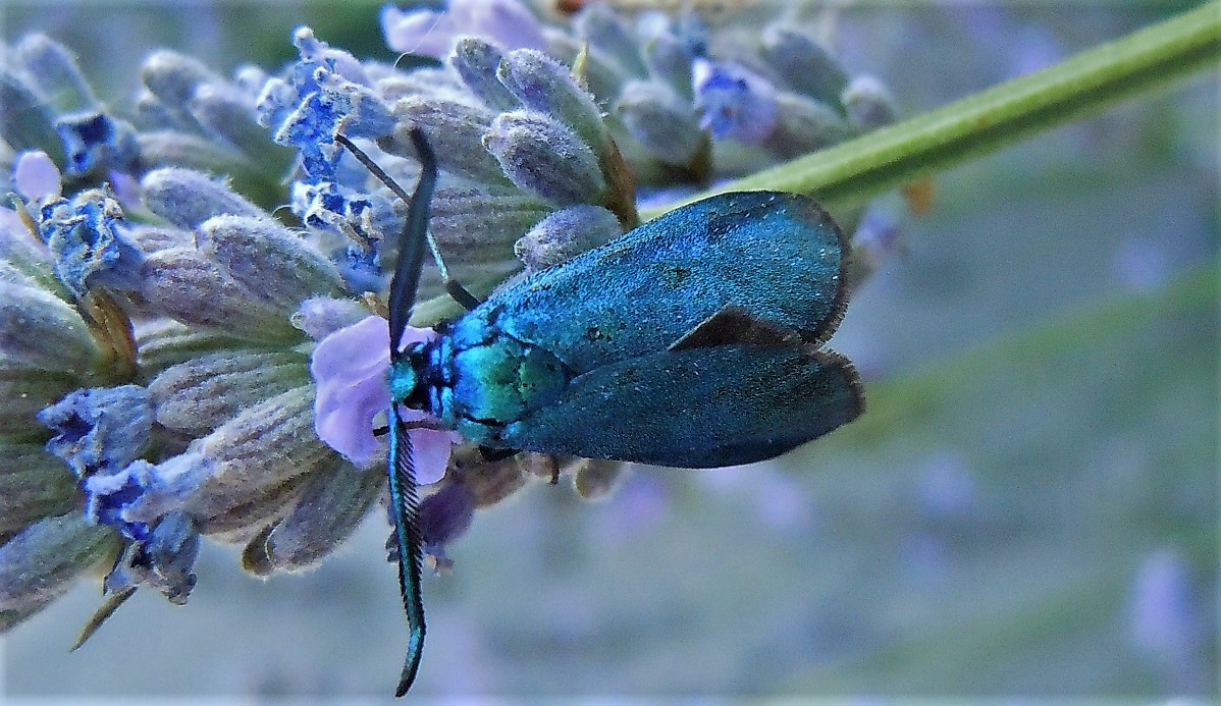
What depth would a depth sensor at the camera report for the metallic blue moth at <631, 350>?

Roughly 4.2 cm from the viewpoint.

